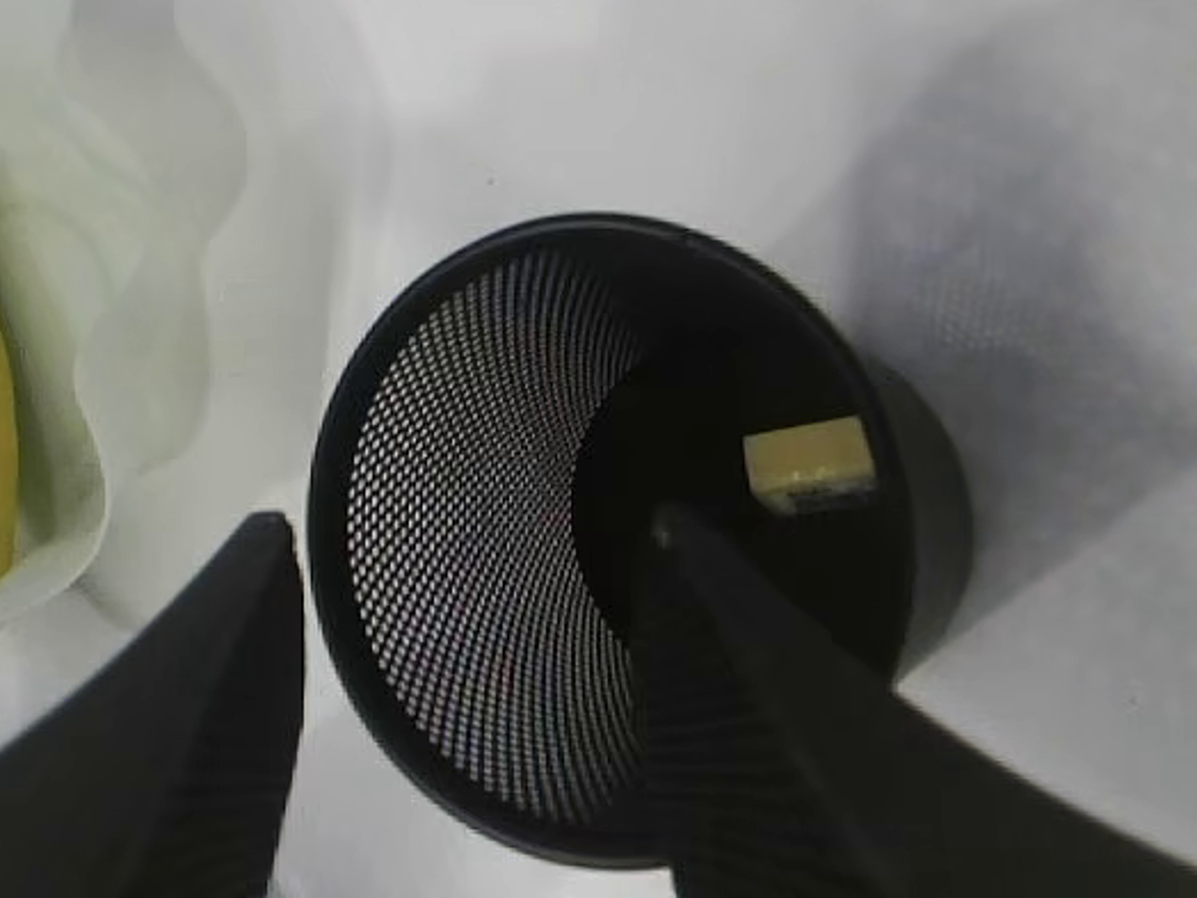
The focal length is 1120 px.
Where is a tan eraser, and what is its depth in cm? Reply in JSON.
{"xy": [802, 469], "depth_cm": 20.5}
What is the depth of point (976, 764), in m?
0.073
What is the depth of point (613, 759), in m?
0.171
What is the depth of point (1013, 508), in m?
0.209
